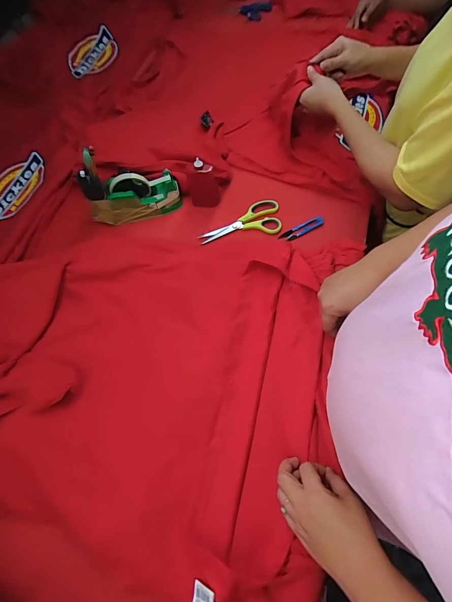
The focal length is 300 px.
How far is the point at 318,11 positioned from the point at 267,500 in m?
1.282

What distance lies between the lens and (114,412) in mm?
492

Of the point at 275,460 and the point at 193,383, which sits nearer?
the point at 275,460

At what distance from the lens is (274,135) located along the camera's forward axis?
0.738 metres

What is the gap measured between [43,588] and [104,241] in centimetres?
56.5

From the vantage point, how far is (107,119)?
75.2cm

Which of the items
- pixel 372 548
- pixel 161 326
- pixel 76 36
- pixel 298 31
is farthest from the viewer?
pixel 76 36

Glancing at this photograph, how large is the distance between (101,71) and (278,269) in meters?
0.830

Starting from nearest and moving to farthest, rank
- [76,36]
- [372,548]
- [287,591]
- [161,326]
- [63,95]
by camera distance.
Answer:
[372,548] → [287,591] → [161,326] → [63,95] → [76,36]

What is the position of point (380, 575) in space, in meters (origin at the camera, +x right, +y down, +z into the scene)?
(0.159, 0.284, 0.311)

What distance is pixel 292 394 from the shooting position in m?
0.495

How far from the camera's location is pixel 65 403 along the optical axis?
492 mm

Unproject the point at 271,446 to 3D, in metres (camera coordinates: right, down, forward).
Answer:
(0.071, 0.228, 0.472)

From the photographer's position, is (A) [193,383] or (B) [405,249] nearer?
(B) [405,249]

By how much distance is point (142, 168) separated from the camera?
0.667m

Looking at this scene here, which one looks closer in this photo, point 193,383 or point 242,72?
point 193,383

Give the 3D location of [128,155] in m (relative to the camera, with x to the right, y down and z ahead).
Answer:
(-0.220, -0.328, 0.677)

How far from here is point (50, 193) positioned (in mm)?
702

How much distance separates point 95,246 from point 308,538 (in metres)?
0.593

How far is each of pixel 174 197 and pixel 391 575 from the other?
2.201 feet

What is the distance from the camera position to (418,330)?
225mm

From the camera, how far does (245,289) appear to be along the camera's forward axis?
562 mm

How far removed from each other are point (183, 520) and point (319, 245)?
53.3 cm
